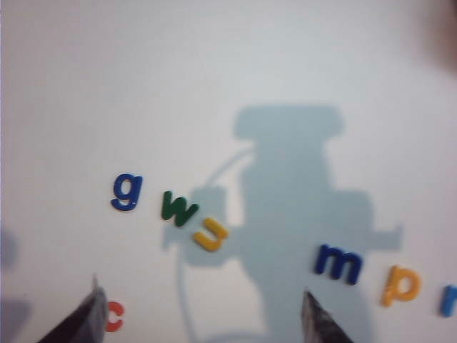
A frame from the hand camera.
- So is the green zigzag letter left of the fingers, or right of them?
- Left
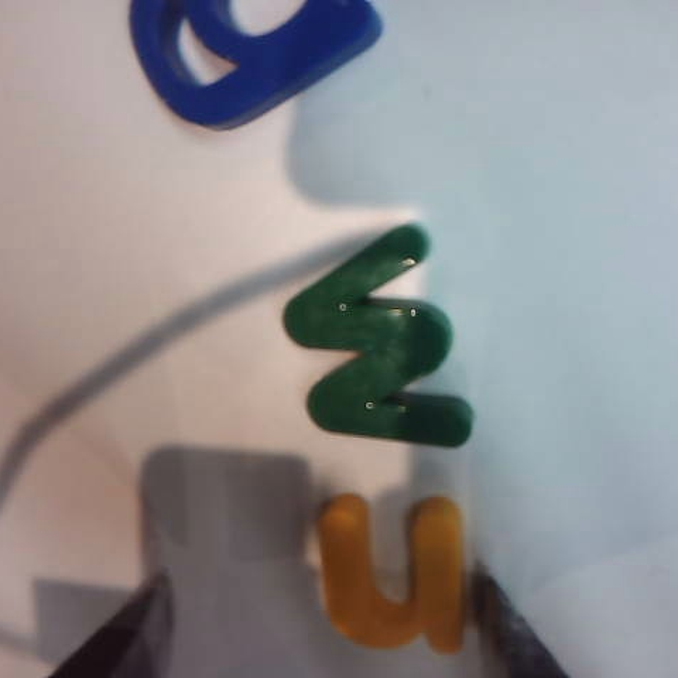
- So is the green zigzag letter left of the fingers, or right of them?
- Right
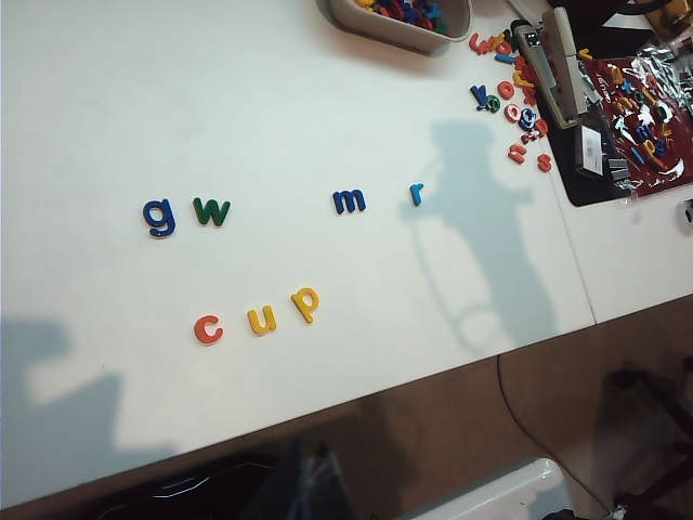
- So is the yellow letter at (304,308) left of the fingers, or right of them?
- Left
